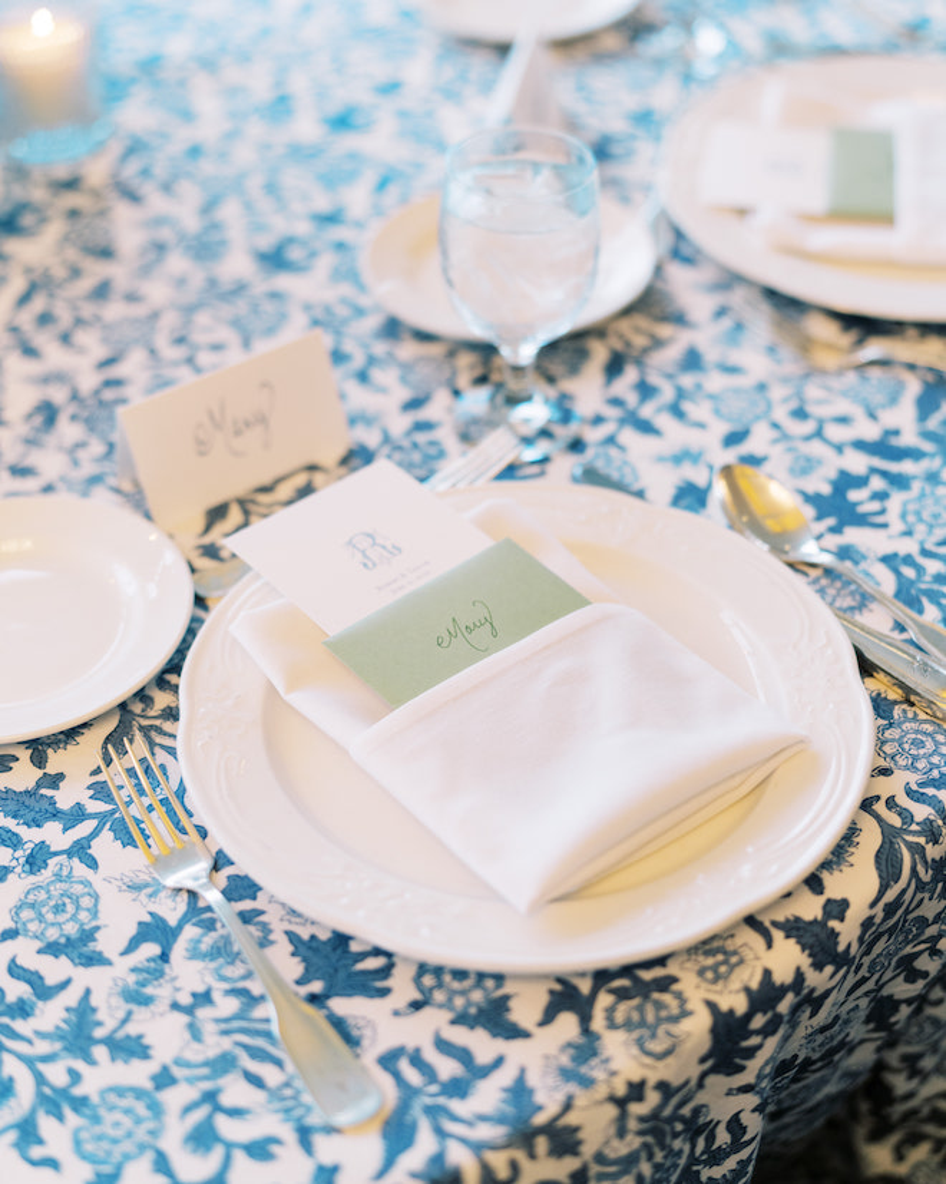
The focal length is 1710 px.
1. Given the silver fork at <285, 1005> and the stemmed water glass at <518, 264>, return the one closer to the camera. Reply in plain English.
Between the silver fork at <285, 1005> and the stemmed water glass at <518, 264>, the one that comes first in depth is the silver fork.
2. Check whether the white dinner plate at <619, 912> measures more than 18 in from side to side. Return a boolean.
False
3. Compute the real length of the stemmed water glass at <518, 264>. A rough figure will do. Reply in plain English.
The real-world length of the stemmed water glass at <518, 264> comes to approximately 6 in.
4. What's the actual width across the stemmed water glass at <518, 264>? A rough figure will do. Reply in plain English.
The stemmed water glass at <518, 264> measures 3 in across.
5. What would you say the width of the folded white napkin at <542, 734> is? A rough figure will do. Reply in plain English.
Side to side, the width of the folded white napkin at <542, 734> is about 6 in.
